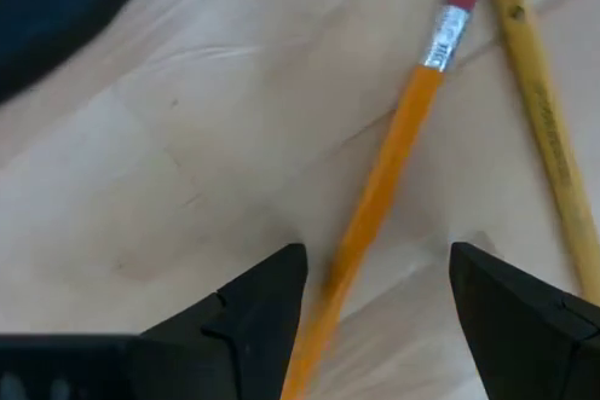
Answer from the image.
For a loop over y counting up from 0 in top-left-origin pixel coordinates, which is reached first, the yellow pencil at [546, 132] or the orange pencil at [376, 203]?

The yellow pencil

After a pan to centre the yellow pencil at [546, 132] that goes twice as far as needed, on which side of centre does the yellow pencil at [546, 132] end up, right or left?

Left

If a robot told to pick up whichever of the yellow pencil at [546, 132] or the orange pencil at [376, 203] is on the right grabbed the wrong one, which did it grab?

The orange pencil

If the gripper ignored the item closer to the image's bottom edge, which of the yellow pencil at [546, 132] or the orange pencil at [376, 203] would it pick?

The yellow pencil

